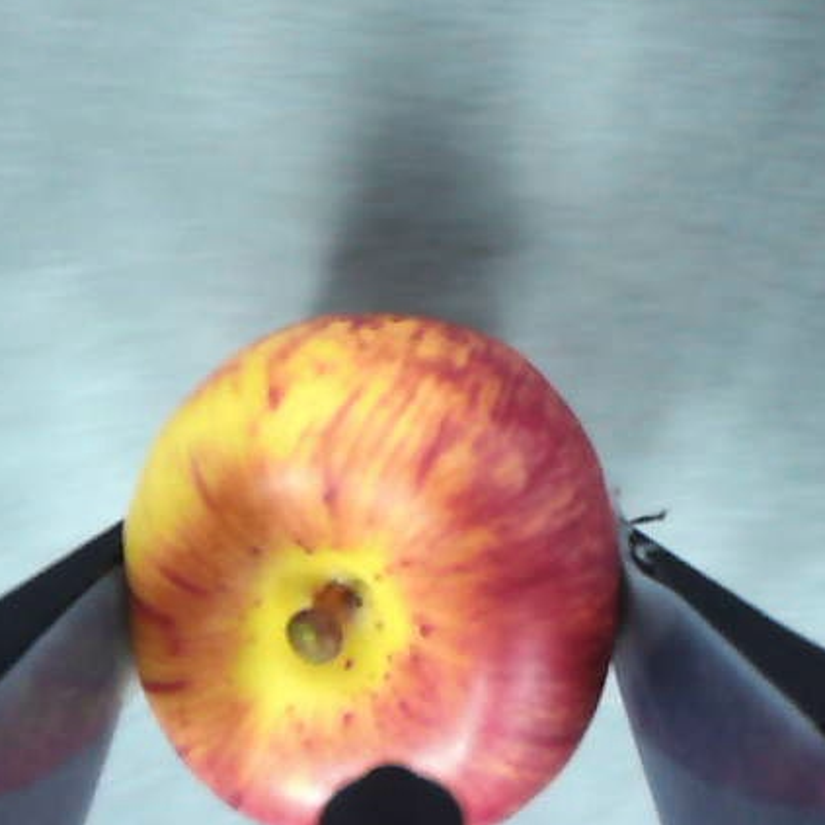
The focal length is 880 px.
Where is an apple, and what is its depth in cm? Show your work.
Position in the image: (373, 570)
Opposite edges: (128, 587), (619, 560)
Size in the image = sqrt((619 - 128)^2 + (587 - 560)^2) = 492 px
Actual size ≈ 6.3 cm
Depth = focal length * actual size / size in the image = 880 * 6.3 / 492 = 11.3 cm
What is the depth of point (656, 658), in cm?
10.8
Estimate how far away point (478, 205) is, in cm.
16.9
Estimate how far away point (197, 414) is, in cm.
11.5
